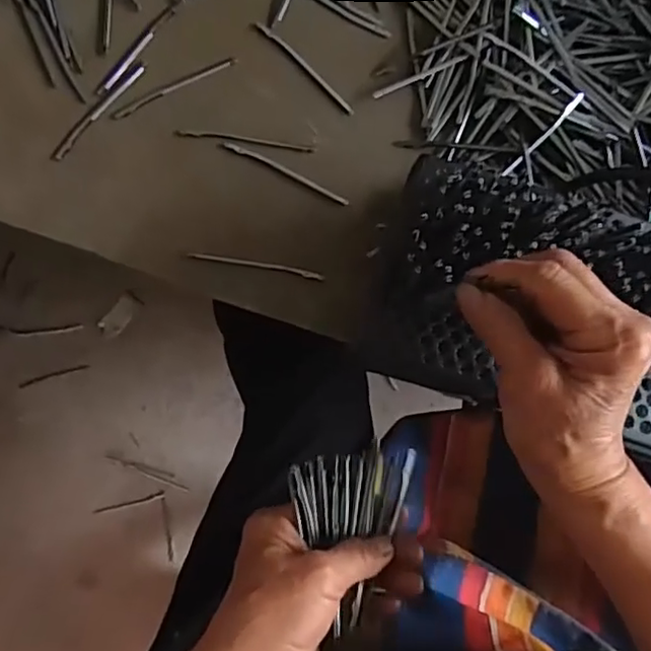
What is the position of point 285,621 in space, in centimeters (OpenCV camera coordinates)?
(-1.9, 13.8, 28.8)

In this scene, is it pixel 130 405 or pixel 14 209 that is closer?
pixel 14 209

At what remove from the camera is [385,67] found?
501 mm

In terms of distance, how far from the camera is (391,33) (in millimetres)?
508

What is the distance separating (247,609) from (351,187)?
0.315 m

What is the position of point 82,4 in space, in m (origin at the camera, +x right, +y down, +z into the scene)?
(-0.193, -0.255, 0.489)

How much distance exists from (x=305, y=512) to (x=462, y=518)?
0.758 feet

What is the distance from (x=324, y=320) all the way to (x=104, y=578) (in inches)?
25.58

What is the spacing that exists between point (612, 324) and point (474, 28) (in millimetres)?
333

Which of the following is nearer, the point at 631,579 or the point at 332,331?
the point at 631,579

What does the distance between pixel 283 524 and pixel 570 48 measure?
1.397ft

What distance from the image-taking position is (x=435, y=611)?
385 millimetres

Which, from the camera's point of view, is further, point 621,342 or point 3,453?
point 3,453

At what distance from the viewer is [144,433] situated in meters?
0.943

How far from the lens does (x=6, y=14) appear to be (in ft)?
1.589

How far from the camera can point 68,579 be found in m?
0.897

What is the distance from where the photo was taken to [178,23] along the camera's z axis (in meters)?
0.492

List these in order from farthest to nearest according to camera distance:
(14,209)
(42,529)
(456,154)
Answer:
(42,529)
(456,154)
(14,209)

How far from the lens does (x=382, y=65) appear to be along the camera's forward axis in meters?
0.501

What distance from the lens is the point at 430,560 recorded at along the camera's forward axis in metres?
0.411

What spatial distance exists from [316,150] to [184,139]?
0.341ft

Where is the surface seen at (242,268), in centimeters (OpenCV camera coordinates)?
(-6.4, -4.4, 47.8)

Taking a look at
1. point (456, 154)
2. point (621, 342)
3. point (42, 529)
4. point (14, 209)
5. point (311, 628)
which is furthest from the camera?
point (42, 529)
